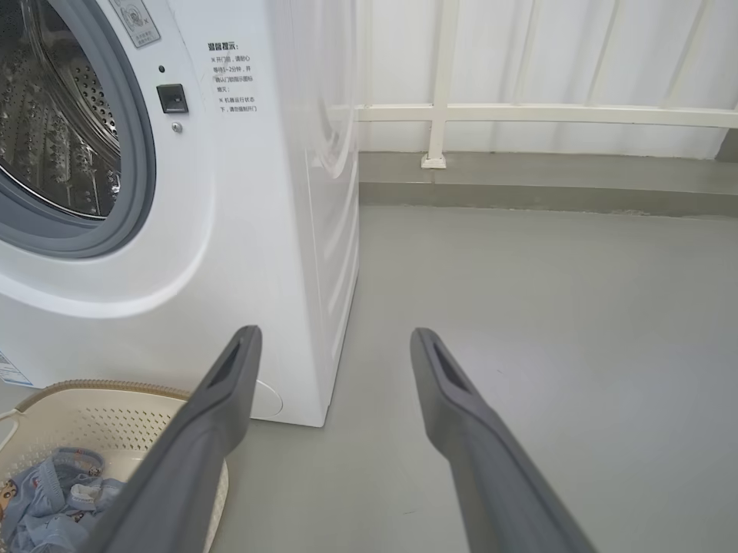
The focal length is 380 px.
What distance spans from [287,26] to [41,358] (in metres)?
0.566

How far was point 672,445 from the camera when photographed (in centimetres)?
51.5

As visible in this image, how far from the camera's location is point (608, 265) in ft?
2.747

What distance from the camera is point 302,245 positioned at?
0.343 m

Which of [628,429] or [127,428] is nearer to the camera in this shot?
[127,428]

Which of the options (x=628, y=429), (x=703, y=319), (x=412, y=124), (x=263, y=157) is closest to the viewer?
(x=263, y=157)

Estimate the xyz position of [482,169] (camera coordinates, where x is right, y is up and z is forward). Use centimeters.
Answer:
(31.4, 29.6, 108.9)

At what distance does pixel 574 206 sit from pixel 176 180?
3.240ft

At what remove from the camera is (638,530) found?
0.435 metres

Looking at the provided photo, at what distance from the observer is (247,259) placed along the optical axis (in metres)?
0.347

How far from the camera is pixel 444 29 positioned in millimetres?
871

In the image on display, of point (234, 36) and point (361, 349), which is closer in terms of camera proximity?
point (234, 36)

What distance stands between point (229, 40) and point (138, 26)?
3.05 inches

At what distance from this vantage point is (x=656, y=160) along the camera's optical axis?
112.8 cm

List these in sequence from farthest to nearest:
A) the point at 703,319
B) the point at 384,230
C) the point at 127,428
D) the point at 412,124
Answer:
the point at 412,124 → the point at 384,230 → the point at 703,319 → the point at 127,428

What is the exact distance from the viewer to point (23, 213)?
0.403m

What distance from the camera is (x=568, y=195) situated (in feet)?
3.297

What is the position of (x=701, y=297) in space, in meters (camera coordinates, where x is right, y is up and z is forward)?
(0.615, -0.039, 0.748)

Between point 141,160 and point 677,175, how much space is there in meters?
1.252

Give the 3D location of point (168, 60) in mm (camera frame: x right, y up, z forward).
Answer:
(-147, 161, 262)

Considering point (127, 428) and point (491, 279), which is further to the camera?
point (491, 279)

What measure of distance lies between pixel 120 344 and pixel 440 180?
0.846m

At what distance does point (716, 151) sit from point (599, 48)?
20.77 inches
